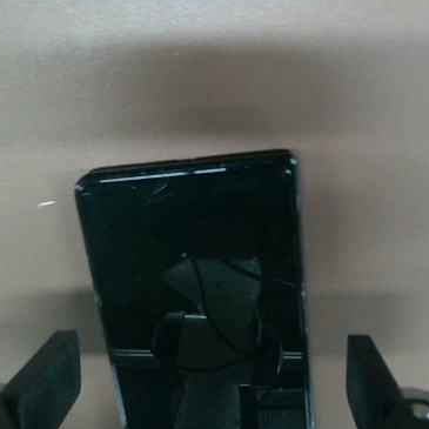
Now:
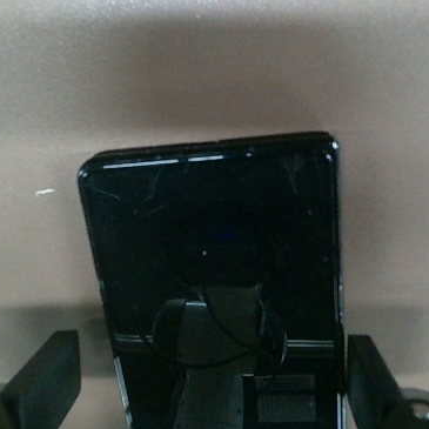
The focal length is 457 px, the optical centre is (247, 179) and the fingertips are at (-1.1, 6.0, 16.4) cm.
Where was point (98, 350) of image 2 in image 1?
[96, 344]
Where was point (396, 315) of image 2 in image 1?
[376, 300]
